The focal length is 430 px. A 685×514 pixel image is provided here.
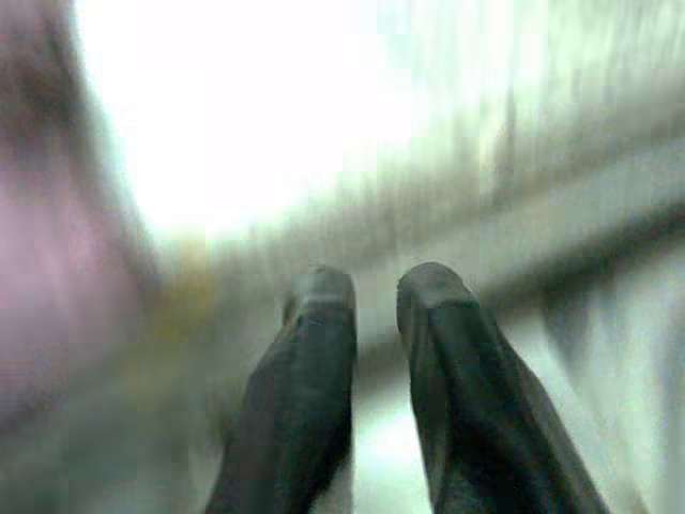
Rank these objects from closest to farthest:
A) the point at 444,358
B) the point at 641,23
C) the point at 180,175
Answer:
the point at 444,358, the point at 180,175, the point at 641,23

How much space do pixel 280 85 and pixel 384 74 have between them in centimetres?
5.0

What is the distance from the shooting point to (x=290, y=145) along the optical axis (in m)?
0.20

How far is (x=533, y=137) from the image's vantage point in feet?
0.69

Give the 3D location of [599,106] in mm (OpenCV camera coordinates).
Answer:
(127, -73, 215)

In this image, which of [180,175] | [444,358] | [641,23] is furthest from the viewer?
[641,23]

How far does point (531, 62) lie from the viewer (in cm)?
21.4

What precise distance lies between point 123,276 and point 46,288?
2.8 cm

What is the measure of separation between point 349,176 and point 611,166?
6.29 inches

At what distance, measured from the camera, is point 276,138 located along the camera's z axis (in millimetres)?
197

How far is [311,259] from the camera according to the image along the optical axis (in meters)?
0.20

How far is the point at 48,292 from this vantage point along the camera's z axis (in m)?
0.17

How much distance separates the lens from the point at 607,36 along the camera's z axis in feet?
0.72

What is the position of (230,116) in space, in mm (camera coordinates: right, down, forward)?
(-51, -63, 200)

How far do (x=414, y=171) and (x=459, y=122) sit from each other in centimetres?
3.2

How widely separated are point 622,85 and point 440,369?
218 millimetres

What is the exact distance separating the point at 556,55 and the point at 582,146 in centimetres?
4.7

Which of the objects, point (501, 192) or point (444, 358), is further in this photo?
point (501, 192)

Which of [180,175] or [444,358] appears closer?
[444,358]

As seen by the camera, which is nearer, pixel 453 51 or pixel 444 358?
pixel 444 358

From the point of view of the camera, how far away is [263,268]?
0.20 m

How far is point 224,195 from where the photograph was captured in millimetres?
186

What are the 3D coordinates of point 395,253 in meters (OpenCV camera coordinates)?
(0.028, 0.000, 0.223)
